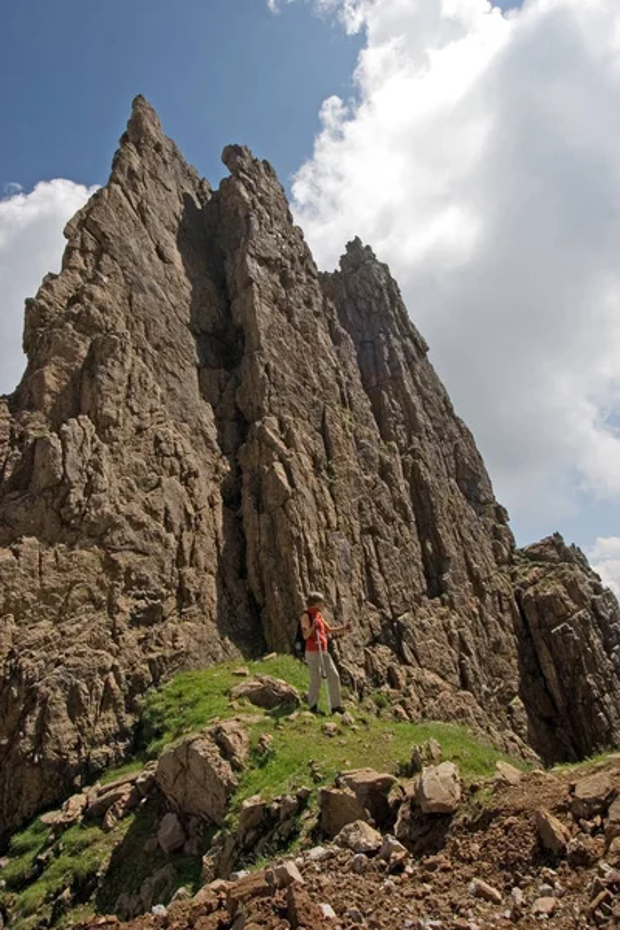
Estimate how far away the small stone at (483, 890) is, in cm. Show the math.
Edges: (469, 886), (502, 899)
Real size ≈ 37.1 cm
Size in the image = √((502 - 469)² + (899 - 886)²) = 35 px
Focal length ≈ 610 px
Distance from the camera = focal length × real size / size in the image = 610 × 37.1 / 35 = 646.6 cm
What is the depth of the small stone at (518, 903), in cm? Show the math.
Edges: (517, 886), (519, 915)
Real size ≈ 28.6 cm
Size in the image = √((519 - 517)² + (915 - 886)²) = 29 px
Distance from the camera = focal length × real size / size in the image = 610 × 28.6 / 29 = 601.6 cm
